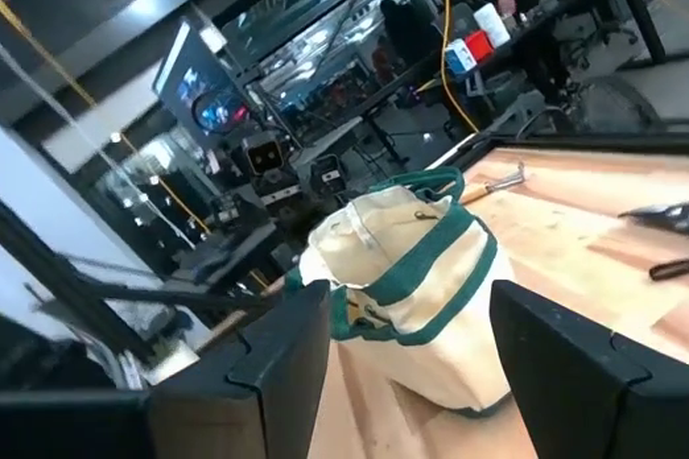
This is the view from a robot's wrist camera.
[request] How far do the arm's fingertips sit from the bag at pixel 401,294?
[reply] From the fingertips, the distance to the bag at pixel 401,294 comes to 15.7 centimeters.
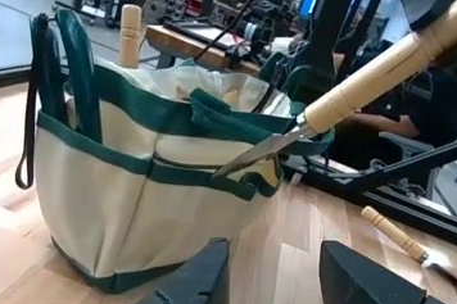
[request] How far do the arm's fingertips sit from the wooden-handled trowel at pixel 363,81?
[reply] From the fingertips, the distance to the wooden-handled trowel at pixel 363,81 comes to 13.5 centimeters.
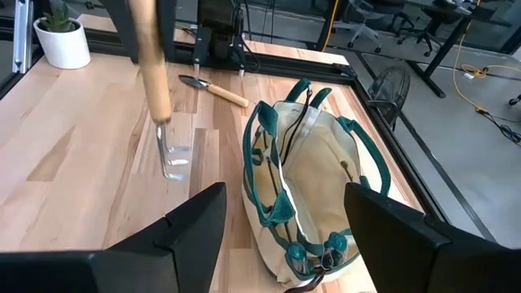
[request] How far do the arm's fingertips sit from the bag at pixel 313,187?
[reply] From the fingertips, the distance to the bag at pixel 313,187 comes to 29.3 centimeters.
